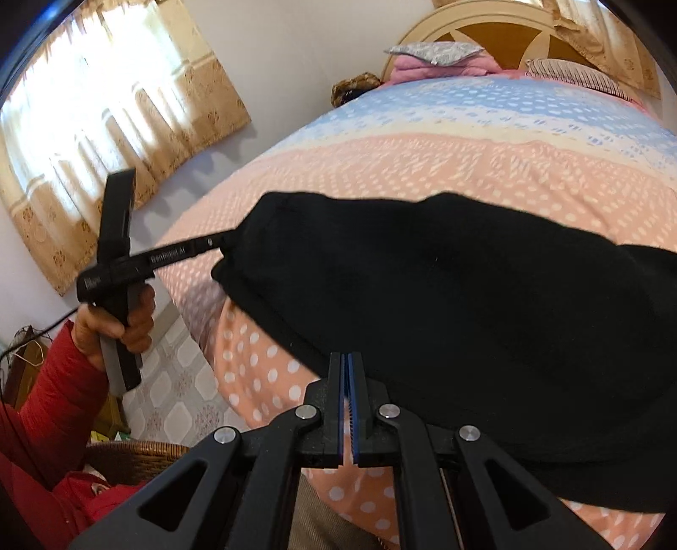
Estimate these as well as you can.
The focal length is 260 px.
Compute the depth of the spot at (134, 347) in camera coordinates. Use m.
~0.191 meters
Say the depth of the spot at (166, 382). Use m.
~1.120 meters
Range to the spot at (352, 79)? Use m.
~1.353 meters
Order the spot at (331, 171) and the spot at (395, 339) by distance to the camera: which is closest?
the spot at (395, 339)
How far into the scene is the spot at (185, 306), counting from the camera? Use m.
~0.306 meters
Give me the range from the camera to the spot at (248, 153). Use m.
~1.451 meters
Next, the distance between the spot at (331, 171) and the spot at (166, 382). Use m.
~1.374 meters
